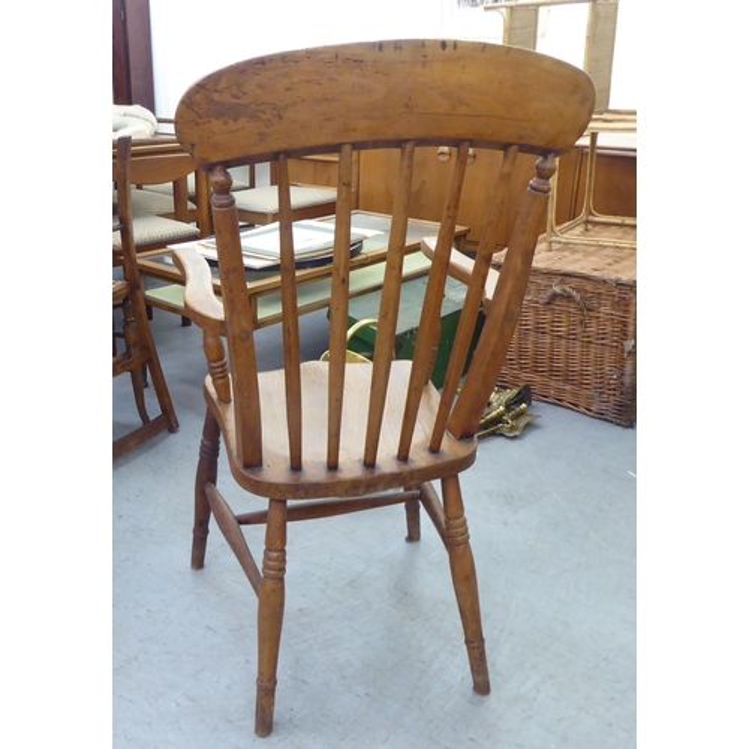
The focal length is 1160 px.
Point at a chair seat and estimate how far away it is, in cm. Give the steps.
Location: (352, 429)
Edges: (223, 435), (475, 441)
Size in pixels = √((475 − 223)² + (441 − 435)²) = 252 px
True size ≈ 40.0 cm
Depth = focal length × true size ÷ size in pixels = 1160 × 40.0 ÷ 252 = 184.1 cm
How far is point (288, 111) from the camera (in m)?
1.570
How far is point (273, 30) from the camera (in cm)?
449.3
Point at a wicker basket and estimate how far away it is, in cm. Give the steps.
Location: (580, 328)
Edges: (577, 409), (587, 229)
Size in pixels = √((587 − 577)² + (409 − 229)²) = 180 px
True size ≈ 44.1 cm
Depth = focal length × true size ÷ size in pixels = 1160 × 44.1 ÷ 180 = 284.2 cm
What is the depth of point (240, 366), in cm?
171.3
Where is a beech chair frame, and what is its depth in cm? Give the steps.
Location: (379, 400)
Edges: (265, 730), (415, 41)
Size in pixels = √((415 − 265)² + (730 − 41)²) = 705 px
True size ≈ 104.8 cm
Depth = focal length × true size ÷ size in pixels = 1160 × 104.8 ÷ 705 = 172.4 cm
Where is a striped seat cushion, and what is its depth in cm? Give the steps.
Location: (271, 198)
Edges: (237, 201), (334, 195)
Size in pixels = √((334 − 237)² + (201 − 195)²) = 97 px
True size ≈ 32.6 cm
Depth = focal length × true size ÷ size in pixels = 1160 × 32.6 ÷ 97 = 389.9 cm
